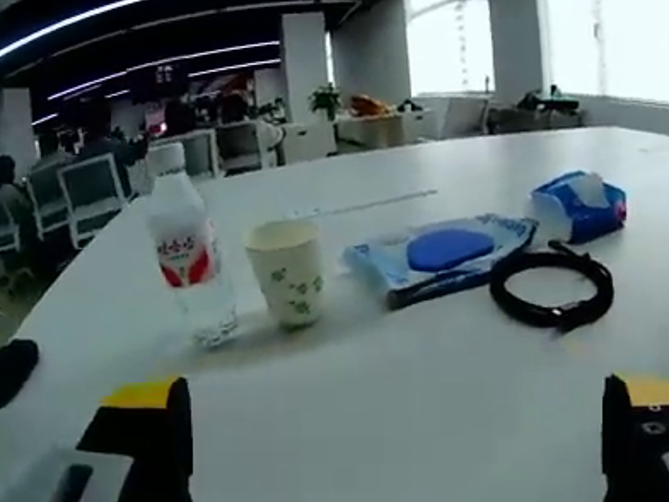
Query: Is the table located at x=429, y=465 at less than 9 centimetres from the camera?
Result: No.
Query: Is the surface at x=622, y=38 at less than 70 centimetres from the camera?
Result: No.
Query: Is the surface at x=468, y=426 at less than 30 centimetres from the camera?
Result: Yes.
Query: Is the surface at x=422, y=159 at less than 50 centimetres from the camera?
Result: No.
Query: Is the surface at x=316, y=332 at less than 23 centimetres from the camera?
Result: No.
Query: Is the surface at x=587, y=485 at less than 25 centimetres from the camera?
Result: Yes.
